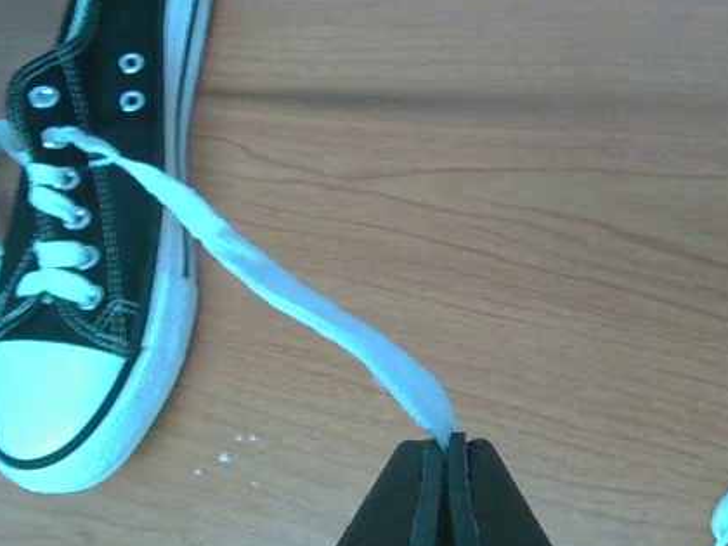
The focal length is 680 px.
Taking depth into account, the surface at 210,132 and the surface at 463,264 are 13.6 cm apart.
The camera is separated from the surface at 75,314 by 27.1 cm.
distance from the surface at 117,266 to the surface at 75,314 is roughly 2.3 cm
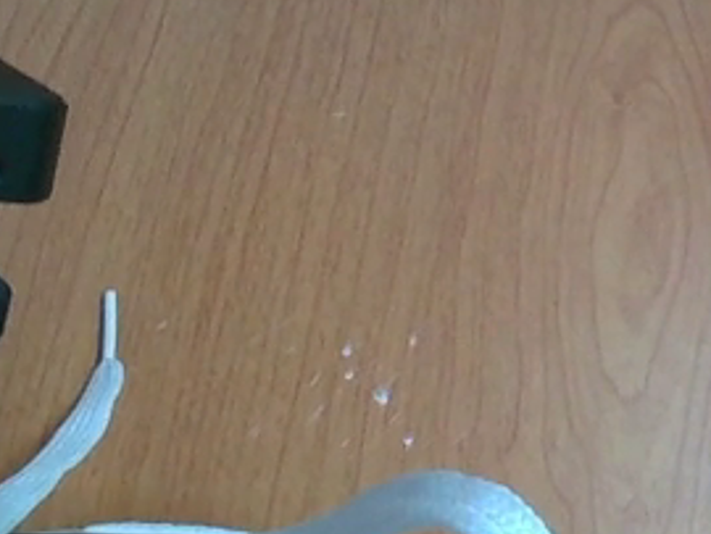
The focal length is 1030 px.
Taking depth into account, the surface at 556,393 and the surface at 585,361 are 1.2 cm apart.
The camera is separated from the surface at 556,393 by 26.1 cm.
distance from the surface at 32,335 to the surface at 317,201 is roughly 7.7 cm
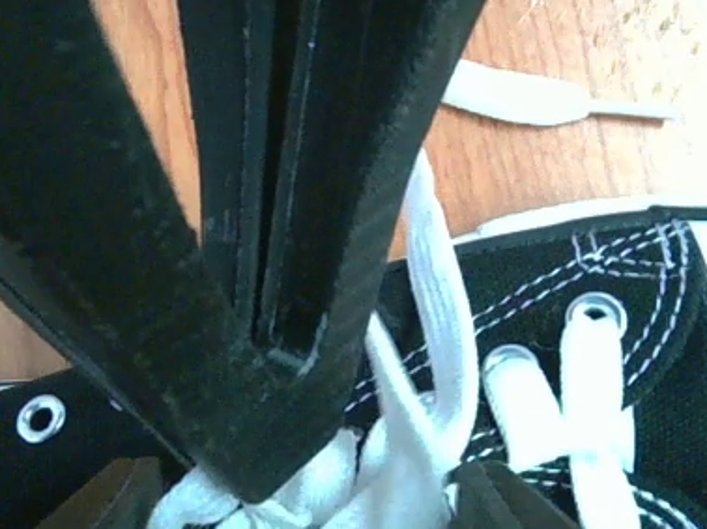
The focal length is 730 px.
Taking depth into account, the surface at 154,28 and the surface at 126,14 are 0.8 cm apart.
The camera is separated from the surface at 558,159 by 16.8 cm.
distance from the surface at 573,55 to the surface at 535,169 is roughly 2.8 cm
